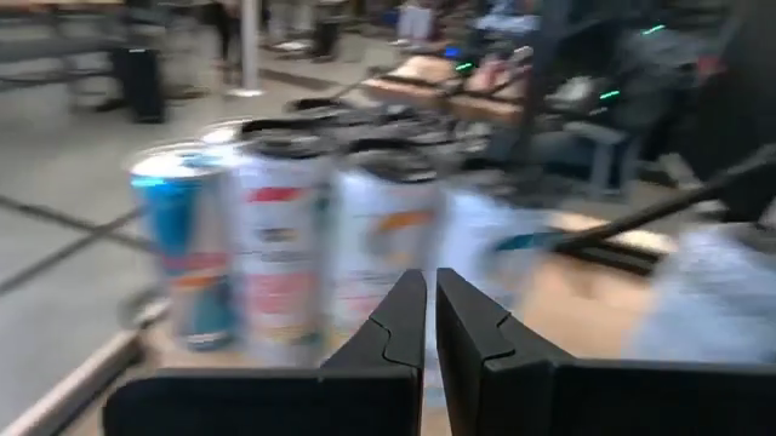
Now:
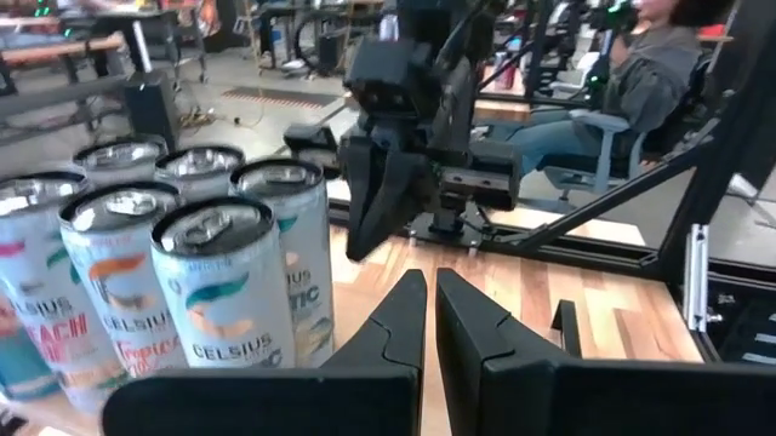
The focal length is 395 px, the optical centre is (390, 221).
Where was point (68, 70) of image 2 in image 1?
[51, 24]
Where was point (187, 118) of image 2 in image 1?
[177, 88]
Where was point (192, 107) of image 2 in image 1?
[183, 78]
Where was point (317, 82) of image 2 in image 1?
[313, 67]
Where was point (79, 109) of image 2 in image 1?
[63, 66]
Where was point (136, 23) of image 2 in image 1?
out of view
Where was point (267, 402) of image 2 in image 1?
on the gripper
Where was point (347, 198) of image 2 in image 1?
hidden
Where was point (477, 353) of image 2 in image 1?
on the gripper
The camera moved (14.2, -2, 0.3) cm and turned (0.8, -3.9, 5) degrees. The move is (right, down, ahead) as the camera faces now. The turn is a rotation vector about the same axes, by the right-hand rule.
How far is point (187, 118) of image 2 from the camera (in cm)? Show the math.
Match in image 1: (177, 88)
Lens distortion: small
Without the rotation = (177, 88) rotated by (-0.8, 3.9, -5) degrees = (201, 116)
Shift in x = 201 - 187 = 14 px
Pixels from centre = 201 - 390 = -189 px
Depth = (focal length * move right - pixels from centre * move ahead) / shift = (395 * 14.2 - (-189) * 0.3) / 14 = (5609 - (-56.7)) / 14 = 5665.7 / 14 = 404.7 cm
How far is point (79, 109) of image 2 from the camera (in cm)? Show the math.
Match in image 1: (63, 66)
Lens distortion: small
Without the rotation = (63, 66) rotated by (-0.8, 3.9, -5) degrees = (96, 106)
Shift in x = 96 - 79 = 17 px
Pixels from centre = 96 - 390 = -294 px
Depth = (focal length * move right - pixels from centre * move ahead) / shift = (395 * 14.2 - (-294) * 0.3) / 17 = (5609 - (-88.2)) / 17 = 5697.2 / 17 = 335.1 cm
